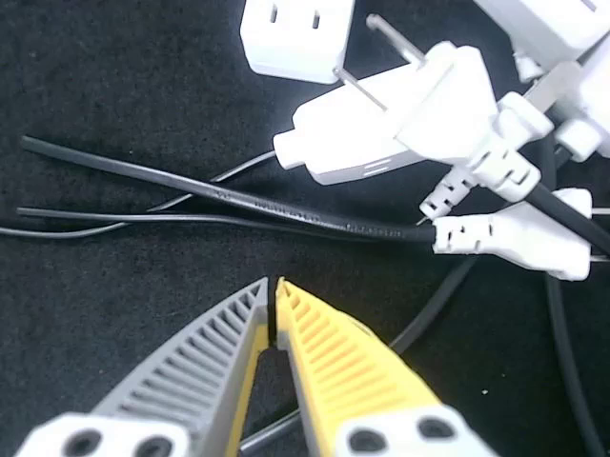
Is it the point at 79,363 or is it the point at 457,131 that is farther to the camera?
the point at 79,363

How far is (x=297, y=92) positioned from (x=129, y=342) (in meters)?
0.096

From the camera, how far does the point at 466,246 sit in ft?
0.369

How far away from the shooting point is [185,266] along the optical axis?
5.41 inches

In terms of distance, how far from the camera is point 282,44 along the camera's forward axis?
0.121m

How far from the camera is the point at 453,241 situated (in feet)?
0.369

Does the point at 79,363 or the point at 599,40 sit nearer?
the point at 599,40

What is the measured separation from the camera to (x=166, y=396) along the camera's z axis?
0.085 meters

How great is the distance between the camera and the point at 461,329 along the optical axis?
13.1 centimetres

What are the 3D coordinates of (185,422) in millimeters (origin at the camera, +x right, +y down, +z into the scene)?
(-20, 36, 78)

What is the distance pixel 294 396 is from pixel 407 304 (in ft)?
0.145

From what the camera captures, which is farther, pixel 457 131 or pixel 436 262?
pixel 436 262

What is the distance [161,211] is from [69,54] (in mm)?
63

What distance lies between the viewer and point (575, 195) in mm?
111

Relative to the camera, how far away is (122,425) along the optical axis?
73 millimetres

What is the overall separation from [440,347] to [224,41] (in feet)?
0.388

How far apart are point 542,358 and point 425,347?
34 mm

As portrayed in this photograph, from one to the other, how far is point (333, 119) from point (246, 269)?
5.4 centimetres

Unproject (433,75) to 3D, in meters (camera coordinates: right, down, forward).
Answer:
(0.032, -0.034, 0.099)

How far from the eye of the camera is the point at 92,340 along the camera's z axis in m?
0.138

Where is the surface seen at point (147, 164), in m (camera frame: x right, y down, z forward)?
(-0.048, -0.019, 0.141)
